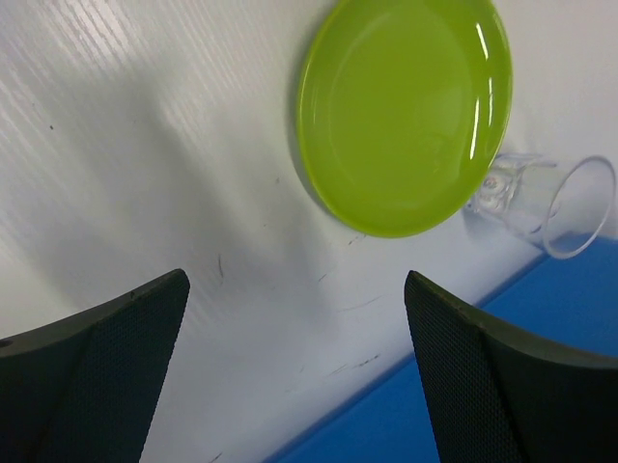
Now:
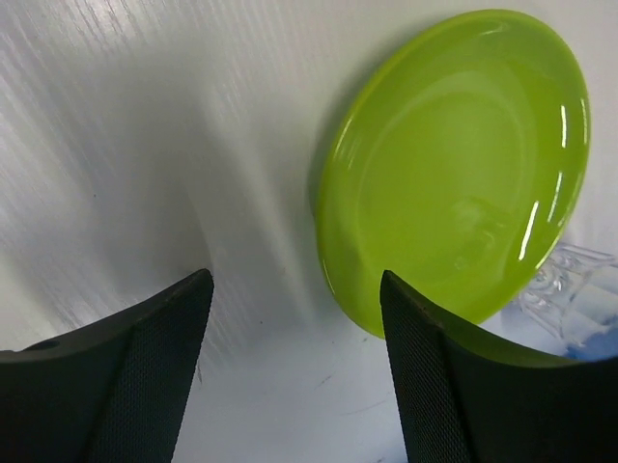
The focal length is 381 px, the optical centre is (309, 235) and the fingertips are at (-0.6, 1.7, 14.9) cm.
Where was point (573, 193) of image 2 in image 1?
[507, 96]
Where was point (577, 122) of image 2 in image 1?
[493, 33]
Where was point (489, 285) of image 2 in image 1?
[450, 187]
